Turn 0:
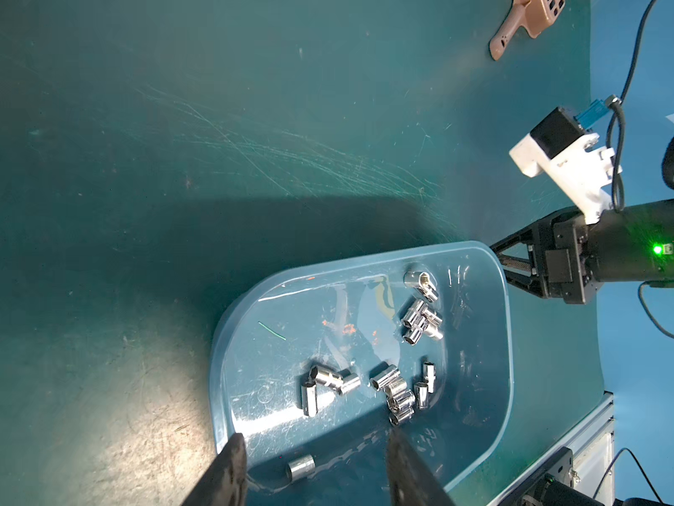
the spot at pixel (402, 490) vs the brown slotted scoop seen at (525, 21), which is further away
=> Comparing the brown slotted scoop seen at (525, 21) and the spot at pixel (402, 490), the more distant object is the brown slotted scoop seen at (525, 21).
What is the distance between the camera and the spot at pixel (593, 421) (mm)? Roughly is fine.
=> The distance between the lens and the spot at pixel (593, 421) is 524mm.
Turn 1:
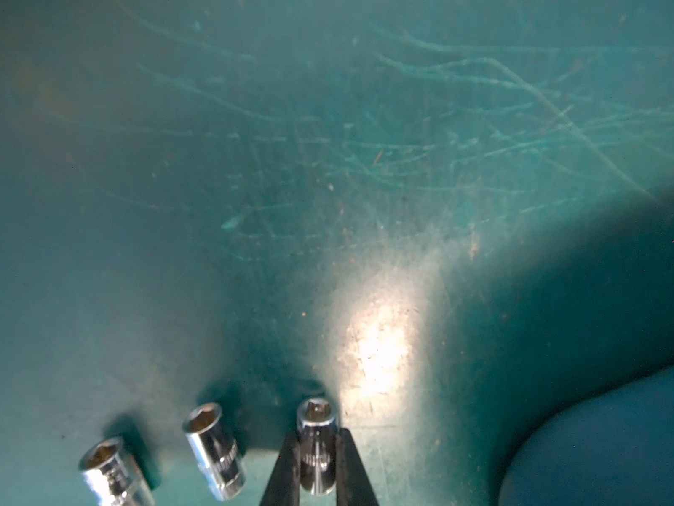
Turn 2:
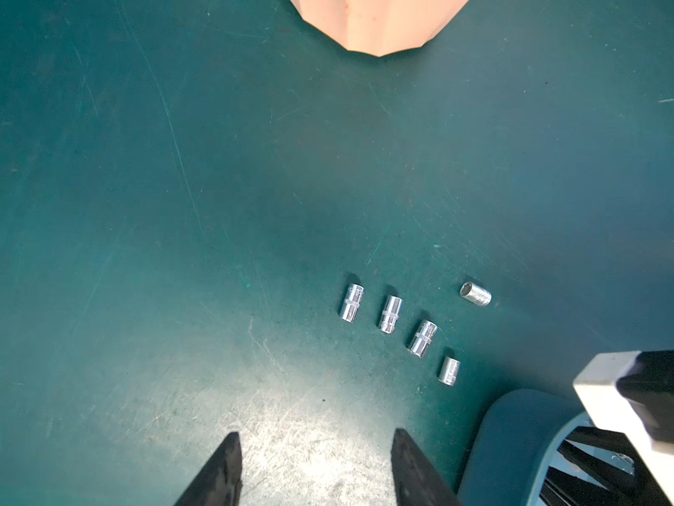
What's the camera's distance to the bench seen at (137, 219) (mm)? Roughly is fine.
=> The range from the camera to the bench seen at (137, 219) is 175mm.
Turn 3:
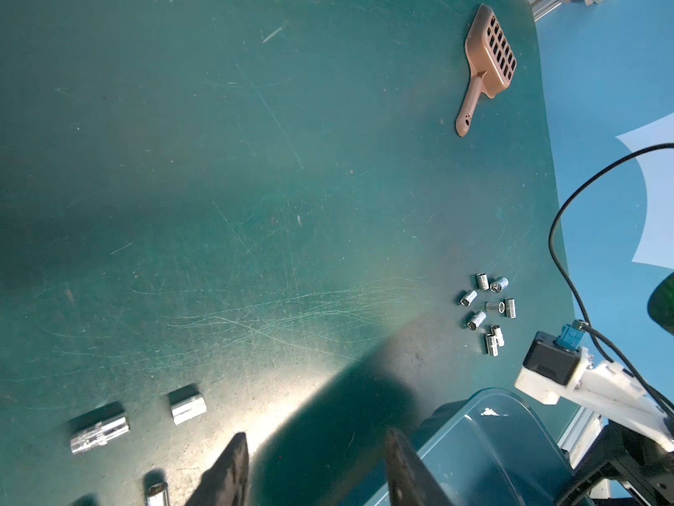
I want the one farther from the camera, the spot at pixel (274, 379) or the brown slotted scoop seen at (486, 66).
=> Comparing the brown slotted scoop seen at (486, 66) and the spot at pixel (274, 379), the more distant object is the brown slotted scoop seen at (486, 66).
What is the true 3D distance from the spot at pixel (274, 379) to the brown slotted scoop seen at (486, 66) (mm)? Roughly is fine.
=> From the spot at pixel (274, 379) to the brown slotted scoop seen at (486, 66) it is 436mm.
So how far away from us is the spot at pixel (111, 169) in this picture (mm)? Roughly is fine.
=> The photo places the spot at pixel (111, 169) at a depth of 156mm.
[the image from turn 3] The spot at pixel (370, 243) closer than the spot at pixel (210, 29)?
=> No.
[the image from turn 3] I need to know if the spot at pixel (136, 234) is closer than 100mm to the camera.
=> No.
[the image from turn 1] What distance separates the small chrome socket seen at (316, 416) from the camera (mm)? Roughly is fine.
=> The small chrome socket seen at (316, 416) sits 85mm from the camera.
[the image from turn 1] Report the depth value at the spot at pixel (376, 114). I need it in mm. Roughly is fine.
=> Along the camera's viewing axis, the spot at pixel (376, 114) is 72mm out.
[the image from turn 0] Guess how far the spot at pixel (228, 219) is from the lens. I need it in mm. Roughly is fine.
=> Measured from the camera, the spot at pixel (228, 219) is 181mm away.
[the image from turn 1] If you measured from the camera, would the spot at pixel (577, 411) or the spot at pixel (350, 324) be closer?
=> Weighing the spot at pixel (577, 411) against the spot at pixel (350, 324) for camera distance, the nearer is the spot at pixel (350, 324).
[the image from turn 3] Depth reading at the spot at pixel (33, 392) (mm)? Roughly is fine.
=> The distance between the lens and the spot at pixel (33, 392) is 130mm.
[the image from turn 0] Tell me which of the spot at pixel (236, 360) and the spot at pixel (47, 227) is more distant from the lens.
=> Between the spot at pixel (236, 360) and the spot at pixel (47, 227), the object deeper in the scene is the spot at pixel (236, 360).
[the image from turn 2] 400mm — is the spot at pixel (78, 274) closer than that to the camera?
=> Yes.
